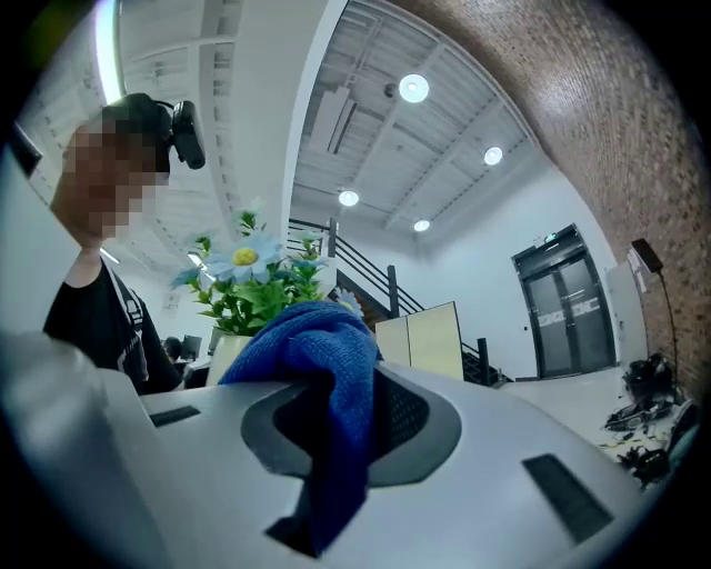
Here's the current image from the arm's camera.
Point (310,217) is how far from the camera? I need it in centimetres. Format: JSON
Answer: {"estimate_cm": 564.6}
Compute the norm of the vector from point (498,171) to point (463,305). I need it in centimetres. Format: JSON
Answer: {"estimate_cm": 447.7}
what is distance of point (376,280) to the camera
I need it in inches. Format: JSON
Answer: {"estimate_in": 185.6}
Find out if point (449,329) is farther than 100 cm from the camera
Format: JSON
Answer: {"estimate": true}
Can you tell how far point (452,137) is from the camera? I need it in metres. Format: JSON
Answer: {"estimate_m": 3.410}
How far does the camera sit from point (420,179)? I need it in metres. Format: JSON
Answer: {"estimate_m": 4.813}
